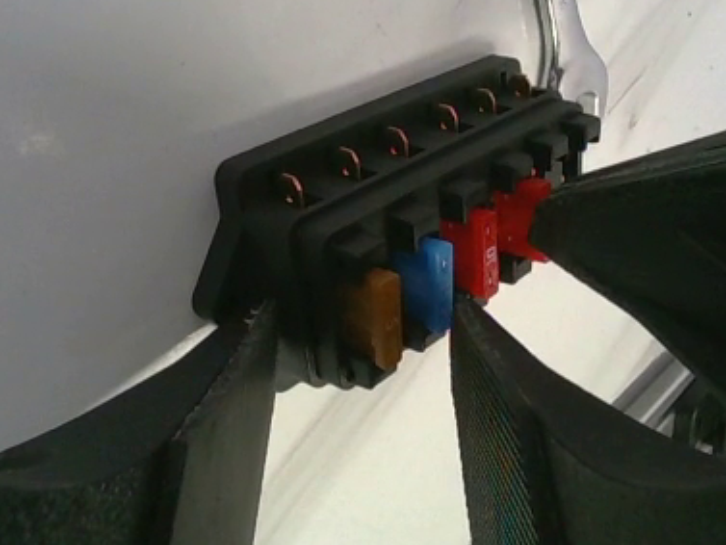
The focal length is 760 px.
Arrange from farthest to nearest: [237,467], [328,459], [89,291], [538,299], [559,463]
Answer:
[538,299]
[328,459]
[89,291]
[237,467]
[559,463]

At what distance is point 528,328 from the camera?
0.260 m

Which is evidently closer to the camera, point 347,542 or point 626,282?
point 626,282

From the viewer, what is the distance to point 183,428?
0.082m

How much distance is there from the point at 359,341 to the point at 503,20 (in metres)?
0.105

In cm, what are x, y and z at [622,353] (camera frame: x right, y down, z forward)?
(11.3, 3.5, 33.1)

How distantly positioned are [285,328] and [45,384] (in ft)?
0.145

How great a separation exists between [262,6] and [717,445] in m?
0.386

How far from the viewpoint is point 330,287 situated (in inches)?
5.51

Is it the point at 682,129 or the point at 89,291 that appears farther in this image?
the point at 682,129

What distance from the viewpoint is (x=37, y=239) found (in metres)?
0.124

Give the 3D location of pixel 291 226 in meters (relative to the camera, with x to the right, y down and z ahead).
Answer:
(-0.013, -0.008, 0.136)

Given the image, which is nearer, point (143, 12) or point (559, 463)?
point (559, 463)

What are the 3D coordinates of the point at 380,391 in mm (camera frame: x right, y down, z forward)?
(5, 32, 207)

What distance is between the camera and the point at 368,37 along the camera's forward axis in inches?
6.48

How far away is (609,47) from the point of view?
24.5 cm

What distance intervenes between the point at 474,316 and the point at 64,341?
72mm

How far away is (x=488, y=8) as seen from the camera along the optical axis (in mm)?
192

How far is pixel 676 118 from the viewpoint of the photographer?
0.301 meters

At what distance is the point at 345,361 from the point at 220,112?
54 millimetres

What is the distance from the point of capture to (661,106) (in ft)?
0.941

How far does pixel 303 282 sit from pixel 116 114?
44 mm

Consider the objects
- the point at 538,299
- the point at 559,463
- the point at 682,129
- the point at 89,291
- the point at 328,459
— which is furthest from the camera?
the point at 682,129
